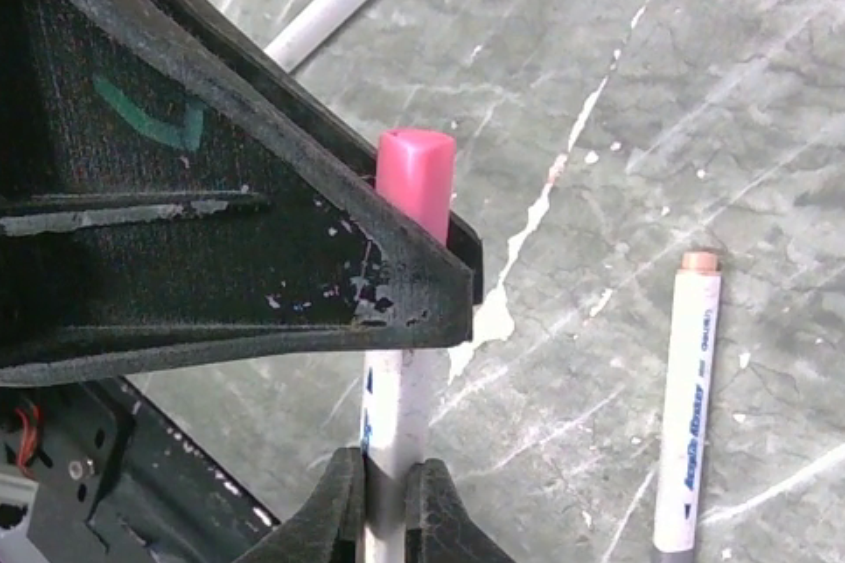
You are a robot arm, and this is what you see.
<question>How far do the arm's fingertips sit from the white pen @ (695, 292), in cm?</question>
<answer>12.4 centimeters</answer>
